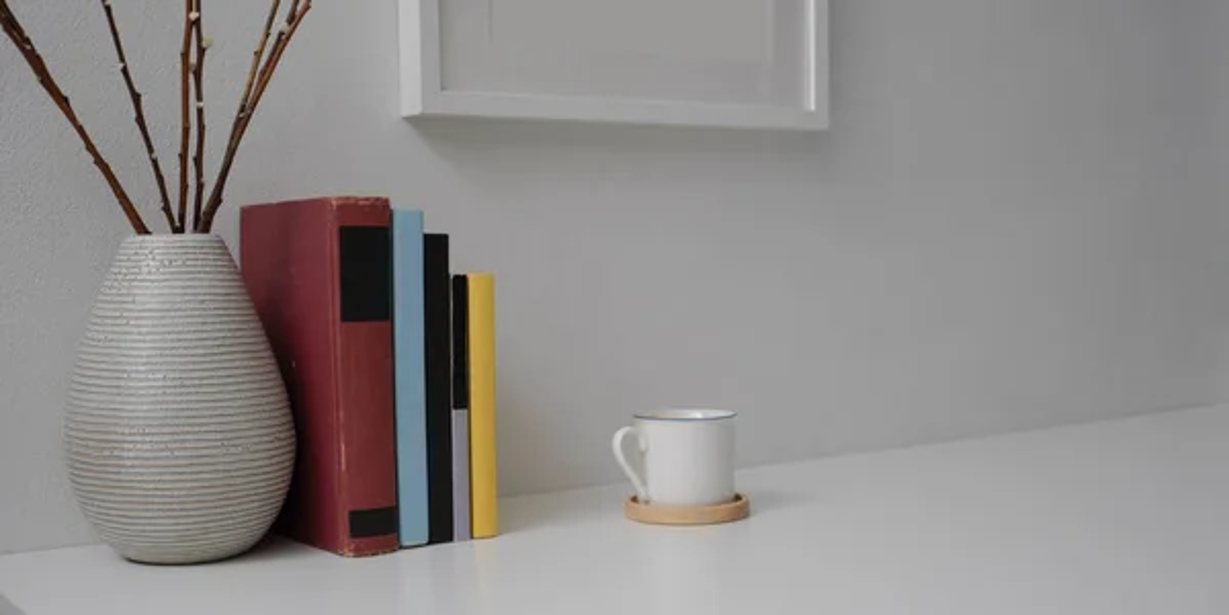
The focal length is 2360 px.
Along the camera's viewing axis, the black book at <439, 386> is one hundred sixty-eight centimetres out.
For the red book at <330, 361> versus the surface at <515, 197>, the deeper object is the surface at <515, 197>.
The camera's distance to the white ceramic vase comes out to one hundred fifty-eight centimetres.
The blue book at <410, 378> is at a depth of one hundred sixty-seven centimetres.
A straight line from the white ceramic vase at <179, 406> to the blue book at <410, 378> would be seventeen centimetres long.
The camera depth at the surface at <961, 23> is two hundred twenty-six centimetres.
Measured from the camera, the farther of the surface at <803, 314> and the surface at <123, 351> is the surface at <803, 314>.
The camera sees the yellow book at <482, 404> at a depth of one hundred seventy centimetres.
